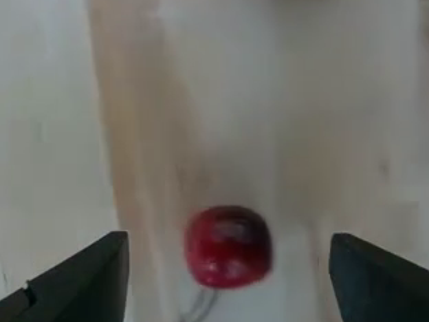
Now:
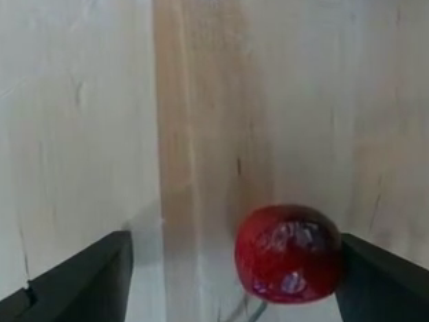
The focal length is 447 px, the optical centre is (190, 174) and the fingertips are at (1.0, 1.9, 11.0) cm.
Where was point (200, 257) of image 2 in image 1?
[156, 259]
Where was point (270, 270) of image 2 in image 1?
[215, 262]
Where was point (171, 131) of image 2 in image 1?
[121, 155]
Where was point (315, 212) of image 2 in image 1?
[248, 210]
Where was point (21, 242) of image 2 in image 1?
out of view
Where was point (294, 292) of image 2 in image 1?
[237, 278]
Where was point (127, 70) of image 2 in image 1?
[77, 106]
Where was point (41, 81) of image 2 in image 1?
[6, 121]
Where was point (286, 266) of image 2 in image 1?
[228, 257]
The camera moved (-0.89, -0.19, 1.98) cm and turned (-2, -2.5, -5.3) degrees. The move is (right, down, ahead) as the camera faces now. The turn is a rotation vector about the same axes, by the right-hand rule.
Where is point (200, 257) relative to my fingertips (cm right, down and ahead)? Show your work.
Same point in image 1: (156, 259)
Lens distortion: small
With the camera's turn undone = (156, 259) rotated by (2, 2.5, 5.3) degrees = (169, 240)
Disparity in x = 169 - 200 = -31 px
Pixels from centre = 169 - 190 = -21 px
Depth = (focal length · move right - pixels from centre · move ahead) / disparity = (447 · (-0.89) - (-21) · 1.98) / (-31) = (-397.83 - (-41.58)) / (-31) = -356.25 / (-31) = 11.5 cm
Right of the camera = (x - centre x) · depth / focal length = (200 - 190) · 11.5 / 447 = 0.3 cm
Down from the camera = (y - centre y) · depth / focal length = (257 - 174) · 11.5 / 447 = 2.1 cm
Offset = (right, down, depth) - fingertips = (0.3, 2.1, 11.5) - (1.0, 1.9, 11.0) = (-0.7, 0.2, 0.5) cm
Between the fingers? yes
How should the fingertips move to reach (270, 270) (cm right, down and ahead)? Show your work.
Same point in image 1: (215, 262)
Lens distortion: small
With the camera's turn undone = (215, 262) rotated by (2, 2.5, 5.3) degrees = (227, 249)
Disparity in x = 227 - 270 = -43 px
Pixels from centre = 227 - 190 = 37 px
Depth = (focal length · move right - pixels from centre · move ahead) / disparity = (447 · (-0.89) - 37 · 1.98) / (-43) = (-397.83 - 73.26) / (-43) = -471.09 / (-43) = 11.0 cm
Right of the camera = (x - centre x) · depth / focal length = (270 - 190) · 11.0 / 447 = 2.0 cm
Down from the camera = (y - centre y) · depth / focal length = (270 - 174) · 11.0 / 447 = 2.4 cm
Offset = (right, down, depth) - fingertips = (2.0, 2.4, 11.0) - (1.0, 1.9, 11.0) = (1.0, 0.5, 0.0) cm
Between the fingers? yes
